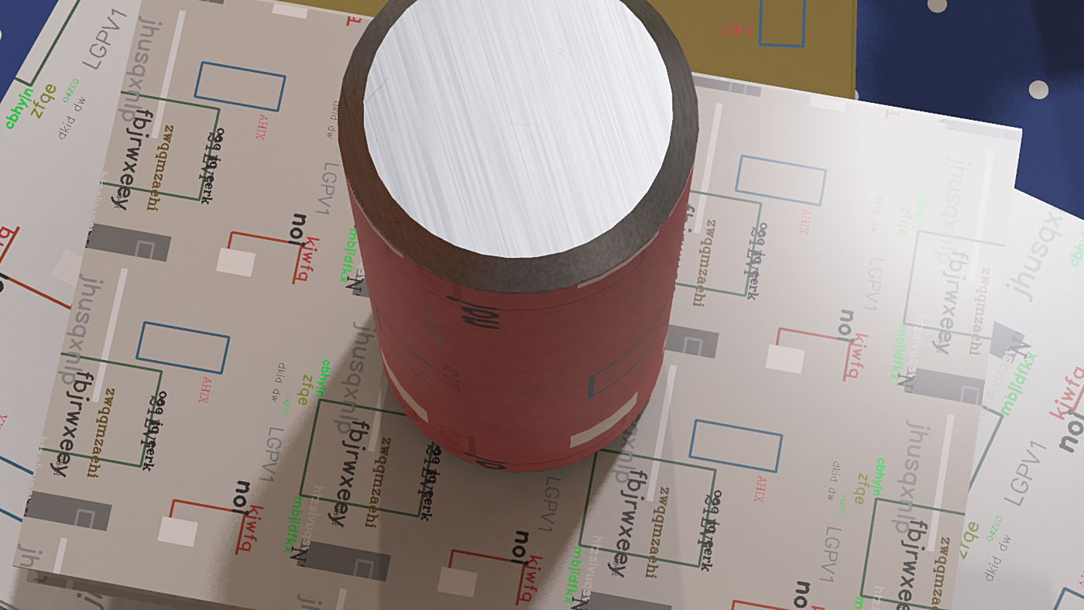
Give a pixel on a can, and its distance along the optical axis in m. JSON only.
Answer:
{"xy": [519, 215], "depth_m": 0.450}

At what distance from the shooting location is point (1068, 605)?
62.1cm

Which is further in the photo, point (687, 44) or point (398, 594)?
point (687, 44)

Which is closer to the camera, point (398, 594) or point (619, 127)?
point (619, 127)

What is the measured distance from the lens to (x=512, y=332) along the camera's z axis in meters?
0.473

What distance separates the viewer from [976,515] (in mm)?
626

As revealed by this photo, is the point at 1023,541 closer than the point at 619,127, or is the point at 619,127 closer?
the point at 619,127

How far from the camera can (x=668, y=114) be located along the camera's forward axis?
0.454 meters

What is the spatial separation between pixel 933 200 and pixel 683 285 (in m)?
0.050

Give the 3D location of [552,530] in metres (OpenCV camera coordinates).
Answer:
(0.002, 0.041, 0.574)

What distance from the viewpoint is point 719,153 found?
1.944 ft

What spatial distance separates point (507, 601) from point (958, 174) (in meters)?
0.118

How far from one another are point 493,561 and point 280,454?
0.145 ft

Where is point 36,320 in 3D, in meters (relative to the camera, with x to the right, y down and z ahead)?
(-0.103, 0.003, 0.636)

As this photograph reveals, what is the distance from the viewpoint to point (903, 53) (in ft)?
2.187

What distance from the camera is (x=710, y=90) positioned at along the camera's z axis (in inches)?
23.46

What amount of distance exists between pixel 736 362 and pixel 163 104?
12.0 cm

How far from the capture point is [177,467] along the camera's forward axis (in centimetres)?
57.7
